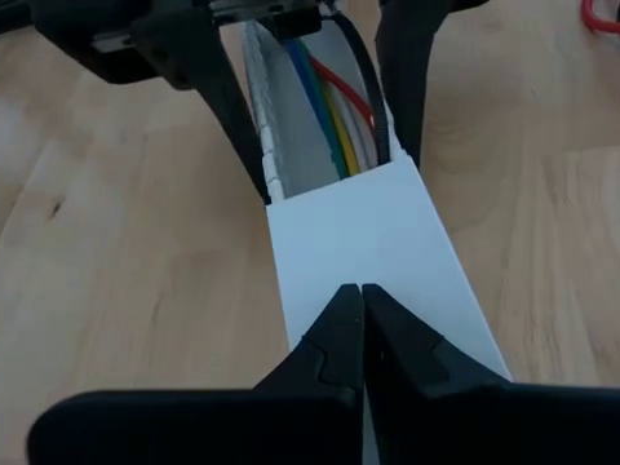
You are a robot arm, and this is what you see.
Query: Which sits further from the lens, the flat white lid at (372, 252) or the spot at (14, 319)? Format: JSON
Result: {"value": "spot at (14, 319)"}
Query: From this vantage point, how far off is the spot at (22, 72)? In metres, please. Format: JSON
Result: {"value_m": 0.309}
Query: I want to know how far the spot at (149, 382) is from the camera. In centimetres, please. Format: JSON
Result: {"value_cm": 16.8}
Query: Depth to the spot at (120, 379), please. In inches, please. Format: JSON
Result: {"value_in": 6.8}
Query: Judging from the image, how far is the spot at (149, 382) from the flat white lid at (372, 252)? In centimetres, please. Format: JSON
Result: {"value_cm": 11.2}
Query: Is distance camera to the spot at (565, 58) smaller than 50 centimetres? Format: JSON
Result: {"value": true}
